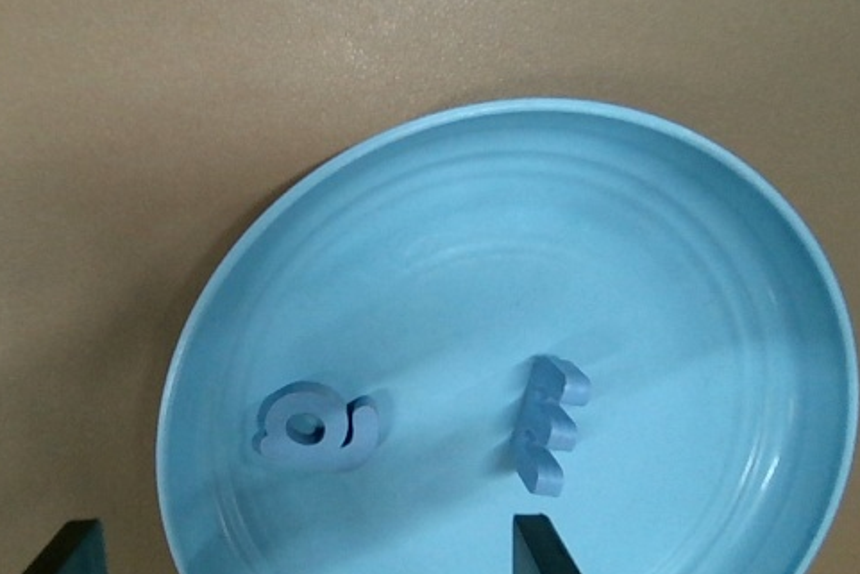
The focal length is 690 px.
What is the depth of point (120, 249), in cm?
19.1
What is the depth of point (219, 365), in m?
0.187
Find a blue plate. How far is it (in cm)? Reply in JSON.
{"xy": [485, 236], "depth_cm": 19.6}
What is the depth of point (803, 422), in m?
0.202
